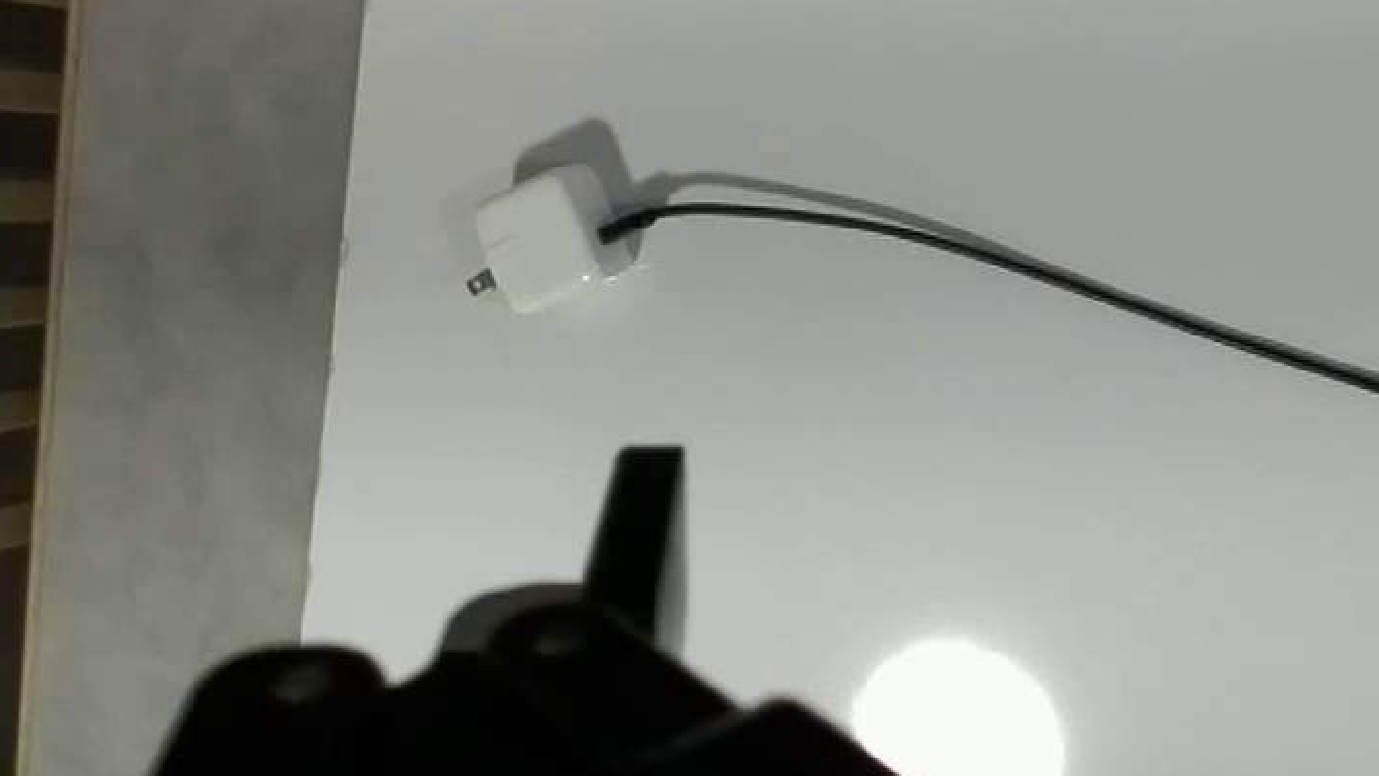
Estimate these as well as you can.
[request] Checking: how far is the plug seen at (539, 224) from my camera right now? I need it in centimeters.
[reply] 52.3 centimeters
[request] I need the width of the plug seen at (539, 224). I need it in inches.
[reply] 2.1 inches
